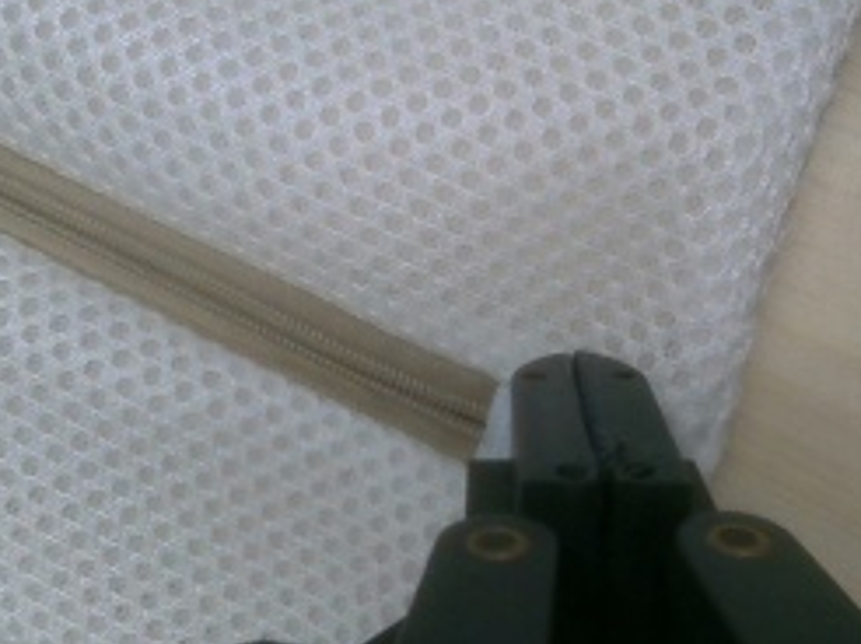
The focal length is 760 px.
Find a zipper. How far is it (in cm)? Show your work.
Location: (113, 246)
Edge pixels: (98, 281), (132, 212)
Span in the image = sqrt((132 - 98)**2 + (281 - 212)**2) = 77 px
Real span ~ 1.1 cm
Depth = focal length * real span / span in the image = 760 * 1.1 / 77 = 10.9 cm
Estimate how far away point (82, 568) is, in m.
0.11
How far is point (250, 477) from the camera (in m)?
0.10
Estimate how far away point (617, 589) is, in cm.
7.2
